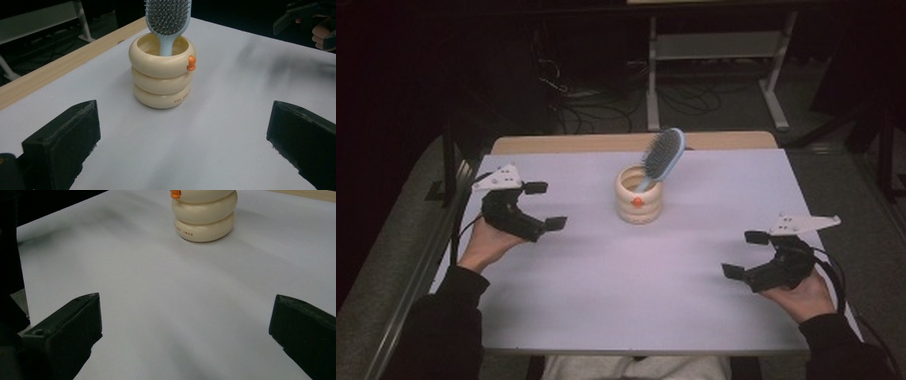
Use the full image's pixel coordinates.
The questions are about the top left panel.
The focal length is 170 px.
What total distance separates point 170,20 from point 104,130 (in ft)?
0.642

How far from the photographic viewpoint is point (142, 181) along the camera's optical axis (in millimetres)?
212

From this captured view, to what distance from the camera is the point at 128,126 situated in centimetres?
27.1

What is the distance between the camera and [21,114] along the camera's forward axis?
27.8cm

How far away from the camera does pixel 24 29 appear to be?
54.67 inches

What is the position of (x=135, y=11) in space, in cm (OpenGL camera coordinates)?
(-31.4, 80.0, -163.5)

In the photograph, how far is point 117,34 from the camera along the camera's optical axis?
53.7 cm

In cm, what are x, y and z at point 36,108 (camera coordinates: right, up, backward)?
(-22.3, -2.3, -28.8)

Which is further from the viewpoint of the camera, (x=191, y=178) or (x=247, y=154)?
(x=247, y=154)

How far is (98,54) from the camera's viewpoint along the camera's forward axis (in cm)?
45.3

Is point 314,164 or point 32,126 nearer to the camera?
point 314,164

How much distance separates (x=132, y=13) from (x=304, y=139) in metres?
1.806

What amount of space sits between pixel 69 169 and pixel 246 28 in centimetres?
66.4

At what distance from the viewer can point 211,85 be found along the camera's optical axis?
1.159 feet

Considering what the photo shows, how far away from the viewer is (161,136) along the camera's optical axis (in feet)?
0.856

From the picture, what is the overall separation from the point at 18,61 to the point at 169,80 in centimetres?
189.2

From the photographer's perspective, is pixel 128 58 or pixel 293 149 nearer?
pixel 293 149
